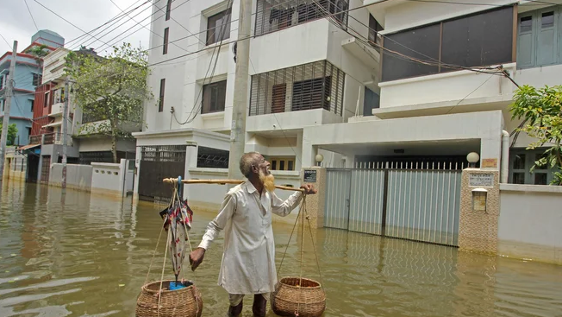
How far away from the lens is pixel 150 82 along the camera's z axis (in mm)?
22825

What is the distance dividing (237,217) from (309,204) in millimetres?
7678

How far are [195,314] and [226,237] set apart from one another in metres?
0.76

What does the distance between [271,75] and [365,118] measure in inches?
198

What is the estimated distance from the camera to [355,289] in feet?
15.9

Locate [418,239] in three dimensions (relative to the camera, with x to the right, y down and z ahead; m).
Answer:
(3.60, 2.12, 9.08)

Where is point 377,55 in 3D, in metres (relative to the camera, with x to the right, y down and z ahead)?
(4.21, -4.47, 15.46)

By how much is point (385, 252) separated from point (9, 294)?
6517 mm

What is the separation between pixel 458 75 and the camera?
1052cm

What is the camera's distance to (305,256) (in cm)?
688

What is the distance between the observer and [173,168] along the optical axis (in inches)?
658

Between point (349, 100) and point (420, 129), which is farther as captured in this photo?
point (349, 100)

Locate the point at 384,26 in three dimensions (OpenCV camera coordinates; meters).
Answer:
(3.69, -4.66, 12.54)

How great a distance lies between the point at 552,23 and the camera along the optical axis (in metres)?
9.93

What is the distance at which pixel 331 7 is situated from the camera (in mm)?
14496

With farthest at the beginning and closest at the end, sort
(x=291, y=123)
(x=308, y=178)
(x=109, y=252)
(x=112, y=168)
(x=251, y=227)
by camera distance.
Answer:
1. (x=112, y=168)
2. (x=291, y=123)
3. (x=308, y=178)
4. (x=109, y=252)
5. (x=251, y=227)

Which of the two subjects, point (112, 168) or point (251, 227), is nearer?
point (251, 227)

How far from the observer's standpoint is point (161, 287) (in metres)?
3.32

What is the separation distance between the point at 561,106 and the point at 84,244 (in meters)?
10.5

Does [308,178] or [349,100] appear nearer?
[308,178]

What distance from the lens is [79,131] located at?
26.4 metres

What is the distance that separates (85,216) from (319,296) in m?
10.0

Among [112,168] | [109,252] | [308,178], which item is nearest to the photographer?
[109,252]
